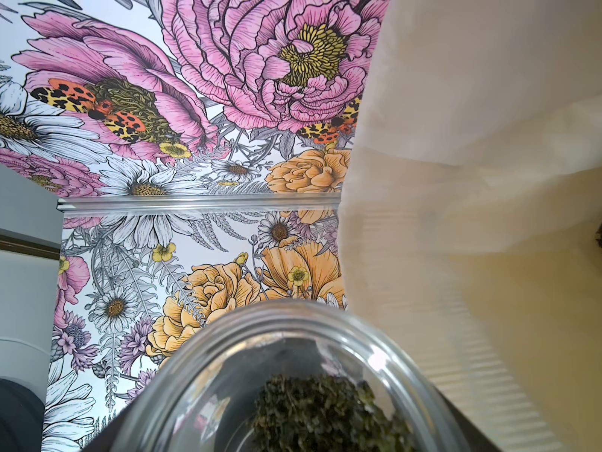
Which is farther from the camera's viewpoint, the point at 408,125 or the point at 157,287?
the point at 157,287

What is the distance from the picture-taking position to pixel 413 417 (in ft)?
0.227

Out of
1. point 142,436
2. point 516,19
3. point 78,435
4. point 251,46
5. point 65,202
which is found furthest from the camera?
point 65,202

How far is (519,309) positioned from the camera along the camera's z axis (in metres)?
0.223

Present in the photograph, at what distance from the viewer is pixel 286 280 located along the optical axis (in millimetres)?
759

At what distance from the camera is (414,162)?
20.6cm

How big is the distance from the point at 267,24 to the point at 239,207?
52.4 centimetres

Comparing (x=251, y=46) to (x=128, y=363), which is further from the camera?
(x=128, y=363)

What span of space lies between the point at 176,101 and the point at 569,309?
531 mm

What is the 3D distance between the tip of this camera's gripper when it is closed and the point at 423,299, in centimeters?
17.0

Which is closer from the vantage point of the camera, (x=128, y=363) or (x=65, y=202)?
(x=128, y=363)

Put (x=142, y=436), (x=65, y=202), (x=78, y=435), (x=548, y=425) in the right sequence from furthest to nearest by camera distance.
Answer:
(x=65, y=202)
(x=78, y=435)
(x=548, y=425)
(x=142, y=436)

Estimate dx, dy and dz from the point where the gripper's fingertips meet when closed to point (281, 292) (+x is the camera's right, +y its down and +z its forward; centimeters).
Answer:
(-5.7, 13.4, 65.6)

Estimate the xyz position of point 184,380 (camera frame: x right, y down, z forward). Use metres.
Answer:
(-0.035, 0.043, 0.073)

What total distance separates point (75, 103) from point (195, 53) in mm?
229

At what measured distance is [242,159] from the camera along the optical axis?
1.904 feet

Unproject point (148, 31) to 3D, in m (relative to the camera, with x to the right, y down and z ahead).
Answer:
(-0.184, -0.217, 0.301)

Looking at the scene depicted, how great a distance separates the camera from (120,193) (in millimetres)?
686

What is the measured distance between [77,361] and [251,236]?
1.792ft

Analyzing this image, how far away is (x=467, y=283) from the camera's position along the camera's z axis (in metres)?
0.232

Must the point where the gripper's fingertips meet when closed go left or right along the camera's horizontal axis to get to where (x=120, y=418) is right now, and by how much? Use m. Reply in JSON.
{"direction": "left", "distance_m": 0.044}

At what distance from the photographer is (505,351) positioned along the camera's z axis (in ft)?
0.660

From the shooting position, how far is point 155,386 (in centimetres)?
7.0

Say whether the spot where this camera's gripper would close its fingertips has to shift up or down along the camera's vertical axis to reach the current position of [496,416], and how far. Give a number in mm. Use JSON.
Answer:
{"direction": "down", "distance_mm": 64}

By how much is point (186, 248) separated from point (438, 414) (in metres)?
0.762

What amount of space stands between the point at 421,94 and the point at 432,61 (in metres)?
0.018

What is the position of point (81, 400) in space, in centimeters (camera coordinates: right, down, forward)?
(-55.9, 41.2, 59.5)
